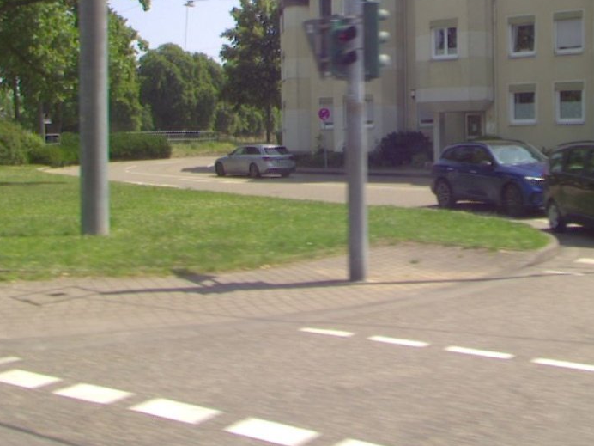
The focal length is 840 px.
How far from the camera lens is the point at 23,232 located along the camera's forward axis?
13.0 m

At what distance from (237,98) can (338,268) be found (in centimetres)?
6034

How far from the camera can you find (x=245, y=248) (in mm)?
11637

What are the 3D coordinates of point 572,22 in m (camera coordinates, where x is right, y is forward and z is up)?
(11.03, 32.40, 7.64)

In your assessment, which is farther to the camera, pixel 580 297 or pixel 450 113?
pixel 450 113

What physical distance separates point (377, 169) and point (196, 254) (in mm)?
28136

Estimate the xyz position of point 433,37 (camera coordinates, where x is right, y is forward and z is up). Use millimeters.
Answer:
(5870, 35108, 7598)

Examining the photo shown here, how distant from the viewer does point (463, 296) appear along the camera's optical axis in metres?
8.90

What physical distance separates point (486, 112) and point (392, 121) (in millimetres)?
6462

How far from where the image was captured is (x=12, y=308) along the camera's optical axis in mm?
8362

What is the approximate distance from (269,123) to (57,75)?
4212 centimetres

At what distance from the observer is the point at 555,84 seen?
33.0 m

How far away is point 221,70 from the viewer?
229ft

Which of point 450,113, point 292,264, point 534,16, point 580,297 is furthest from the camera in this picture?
point 450,113

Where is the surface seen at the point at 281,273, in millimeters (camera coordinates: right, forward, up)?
(-167, 10260, -577)

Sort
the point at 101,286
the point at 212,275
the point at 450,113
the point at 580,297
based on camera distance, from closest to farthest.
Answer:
the point at 580,297 → the point at 101,286 → the point at 212,275 → the point at 450,113

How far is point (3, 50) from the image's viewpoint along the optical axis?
28.1 meters

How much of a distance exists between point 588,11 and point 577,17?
514mm

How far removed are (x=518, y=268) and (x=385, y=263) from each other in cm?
168

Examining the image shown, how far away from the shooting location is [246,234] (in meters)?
13.0

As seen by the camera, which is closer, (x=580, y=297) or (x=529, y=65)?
(x=580, y=297)

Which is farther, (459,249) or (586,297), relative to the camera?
(459,249)

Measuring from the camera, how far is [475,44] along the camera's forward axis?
33926 millimetres
